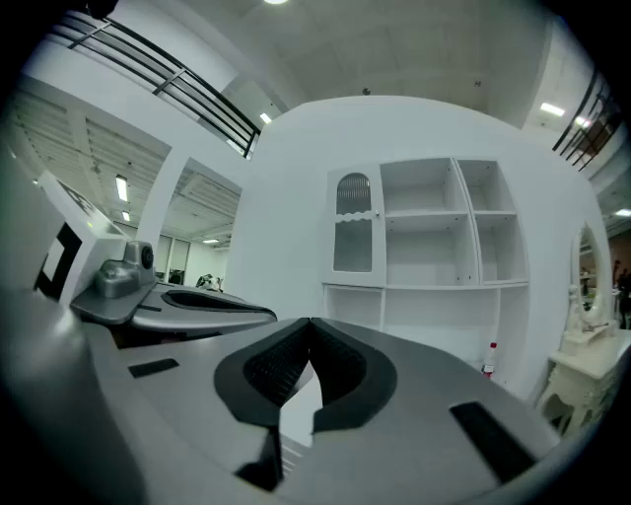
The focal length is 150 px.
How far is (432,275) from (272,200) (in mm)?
1415

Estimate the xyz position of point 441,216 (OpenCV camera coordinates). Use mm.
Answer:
(579, -145, 545)

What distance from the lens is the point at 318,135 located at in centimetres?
133.4

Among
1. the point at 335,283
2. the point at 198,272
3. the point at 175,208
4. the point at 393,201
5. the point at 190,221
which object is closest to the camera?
the point at 335,283

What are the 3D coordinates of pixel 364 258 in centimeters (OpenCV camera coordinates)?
(23.3, 4.7, 65.3)

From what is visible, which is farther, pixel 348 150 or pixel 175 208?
pixel 175 208

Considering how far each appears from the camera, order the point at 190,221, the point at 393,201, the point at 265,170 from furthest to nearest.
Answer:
the point at 190,221
the point at 265,170
the point at 393,201

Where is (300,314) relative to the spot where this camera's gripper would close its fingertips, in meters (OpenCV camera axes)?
(-0.082, 0.414, 0.902)

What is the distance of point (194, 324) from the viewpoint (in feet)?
0.204

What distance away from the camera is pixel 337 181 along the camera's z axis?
797mm

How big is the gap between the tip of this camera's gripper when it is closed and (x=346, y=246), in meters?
0.627

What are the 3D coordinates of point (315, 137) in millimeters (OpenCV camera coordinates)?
(34, -1156, 1349)

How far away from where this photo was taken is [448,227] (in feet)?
2.093

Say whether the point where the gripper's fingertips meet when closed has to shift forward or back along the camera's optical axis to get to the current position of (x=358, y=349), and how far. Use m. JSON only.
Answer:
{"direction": "back", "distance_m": 0.043}

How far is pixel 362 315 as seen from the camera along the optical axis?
799 millimetres

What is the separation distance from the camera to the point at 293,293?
3.512 feet

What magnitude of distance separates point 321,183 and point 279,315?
109.8cm

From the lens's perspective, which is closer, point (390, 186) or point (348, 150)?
point (390, 186)

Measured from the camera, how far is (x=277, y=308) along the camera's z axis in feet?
3.647

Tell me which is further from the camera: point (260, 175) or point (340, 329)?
point (260, 175)

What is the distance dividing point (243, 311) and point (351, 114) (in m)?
1.856

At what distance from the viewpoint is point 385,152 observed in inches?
37.40

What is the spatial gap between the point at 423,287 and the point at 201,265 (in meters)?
6.854

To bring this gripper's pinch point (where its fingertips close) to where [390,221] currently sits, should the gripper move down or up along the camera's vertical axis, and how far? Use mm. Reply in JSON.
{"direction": "up", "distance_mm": 186}

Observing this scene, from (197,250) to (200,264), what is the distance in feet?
1.997

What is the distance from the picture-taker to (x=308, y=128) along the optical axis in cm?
145.7

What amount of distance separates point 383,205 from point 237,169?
1.853 m
